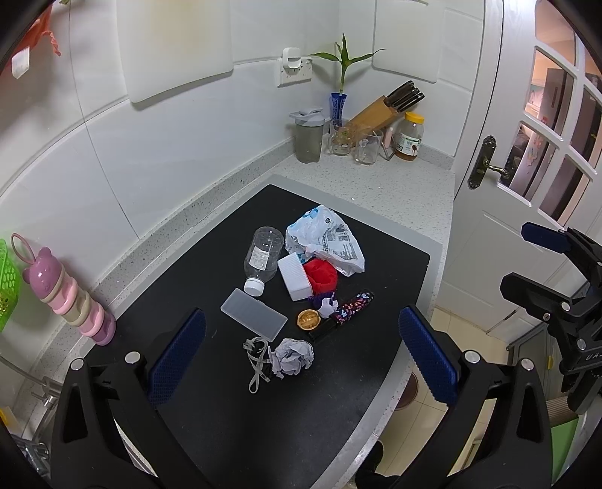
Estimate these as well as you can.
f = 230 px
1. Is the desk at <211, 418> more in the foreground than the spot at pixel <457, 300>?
yes
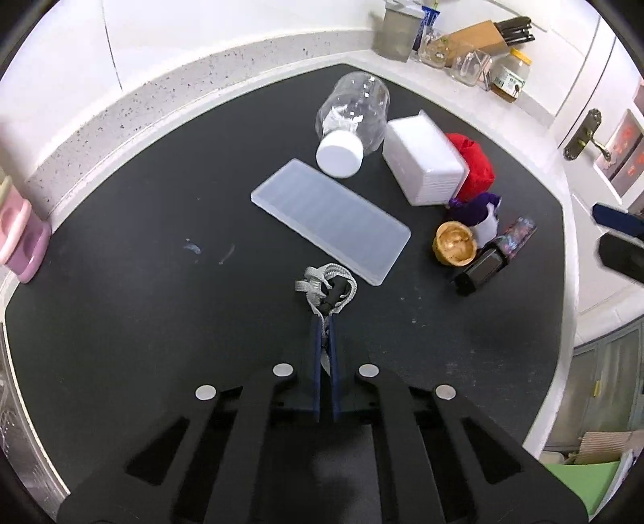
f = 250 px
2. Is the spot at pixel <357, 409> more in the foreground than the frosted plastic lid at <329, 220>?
yes
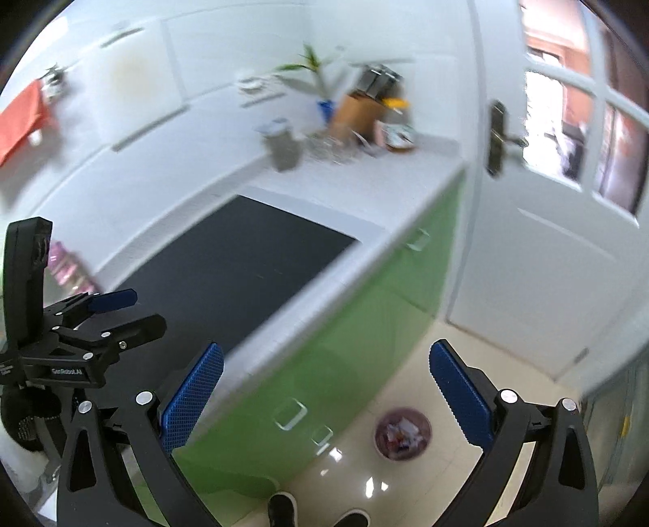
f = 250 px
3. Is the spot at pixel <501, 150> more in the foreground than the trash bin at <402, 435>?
yes
